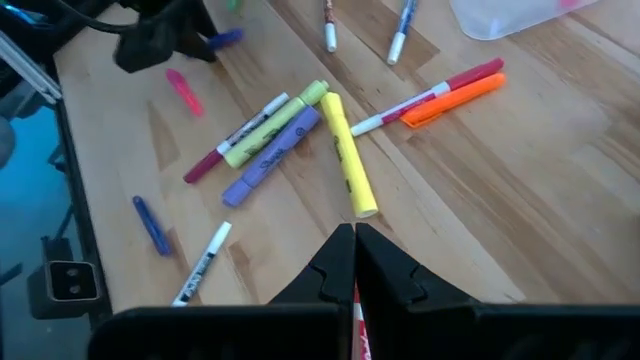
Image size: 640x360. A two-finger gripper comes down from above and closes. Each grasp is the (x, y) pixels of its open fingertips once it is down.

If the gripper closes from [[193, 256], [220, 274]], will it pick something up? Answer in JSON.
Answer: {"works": true}

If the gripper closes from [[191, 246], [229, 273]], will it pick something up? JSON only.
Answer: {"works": true}

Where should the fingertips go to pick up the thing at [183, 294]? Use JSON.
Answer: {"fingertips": [[197, 254], [219, 270]]}

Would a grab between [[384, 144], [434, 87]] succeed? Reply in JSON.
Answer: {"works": false, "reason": "too_narrow"}

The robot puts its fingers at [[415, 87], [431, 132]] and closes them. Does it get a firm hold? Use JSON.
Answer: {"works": true}

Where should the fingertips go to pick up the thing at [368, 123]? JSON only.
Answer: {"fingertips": [[408, 92], [427, 134]]}

